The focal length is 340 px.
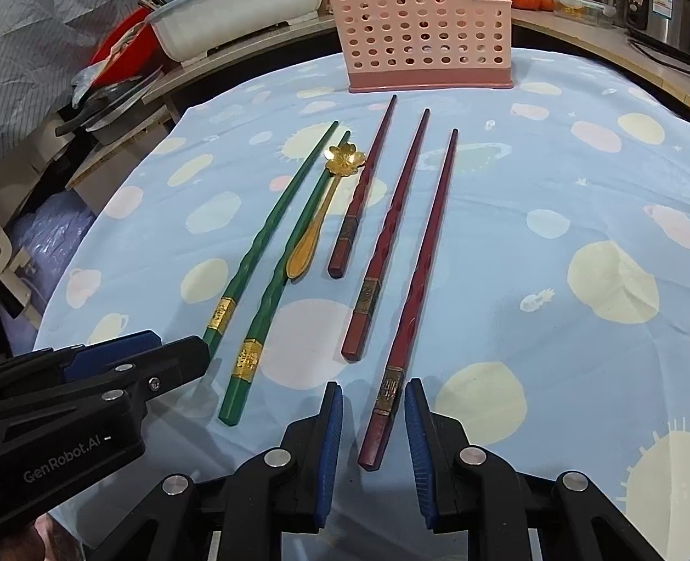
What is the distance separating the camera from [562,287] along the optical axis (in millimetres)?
135

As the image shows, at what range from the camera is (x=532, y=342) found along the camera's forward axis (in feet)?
0.403

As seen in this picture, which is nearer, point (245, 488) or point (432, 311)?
point (245, 488)

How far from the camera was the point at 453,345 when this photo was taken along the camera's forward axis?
13.2 cm

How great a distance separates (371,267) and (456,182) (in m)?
0.087

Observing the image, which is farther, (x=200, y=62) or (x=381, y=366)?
(x=200, y=62)

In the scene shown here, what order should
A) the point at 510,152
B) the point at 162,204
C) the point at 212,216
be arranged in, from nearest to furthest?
the point at 510,152 < the point at 212,216 < the point at 162,204

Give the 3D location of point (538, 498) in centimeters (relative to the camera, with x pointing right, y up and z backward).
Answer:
(4.5, -5.1, -5.8)

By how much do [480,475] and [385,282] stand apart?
4.22 inches

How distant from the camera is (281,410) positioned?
13.2 centimetres

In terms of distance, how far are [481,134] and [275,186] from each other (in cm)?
16.2

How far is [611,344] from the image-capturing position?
0.363ft

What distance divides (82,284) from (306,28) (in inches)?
23.54

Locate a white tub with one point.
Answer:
(239, 12)

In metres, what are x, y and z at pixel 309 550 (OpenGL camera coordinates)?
(-0.015, -0.095, -0.093)

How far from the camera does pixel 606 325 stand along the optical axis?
0.117 m

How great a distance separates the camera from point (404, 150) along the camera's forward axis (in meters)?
0.237

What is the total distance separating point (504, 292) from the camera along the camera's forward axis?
0.141m
